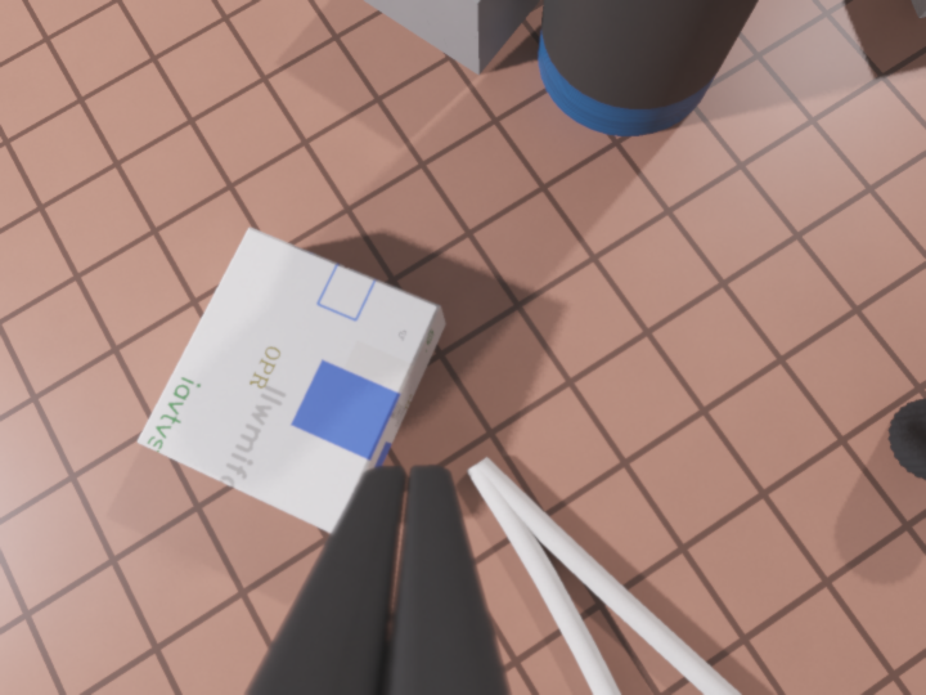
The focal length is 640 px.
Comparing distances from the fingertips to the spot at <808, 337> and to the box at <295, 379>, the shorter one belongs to the box at <295, 379>.
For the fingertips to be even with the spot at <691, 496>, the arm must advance 52 mm.
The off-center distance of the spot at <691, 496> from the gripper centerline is 72 mm to the right.
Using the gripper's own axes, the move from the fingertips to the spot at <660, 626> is 60 mm to the right, 71 mm down and 29 mm forward.
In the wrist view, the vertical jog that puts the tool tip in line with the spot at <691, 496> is 48 mm down.
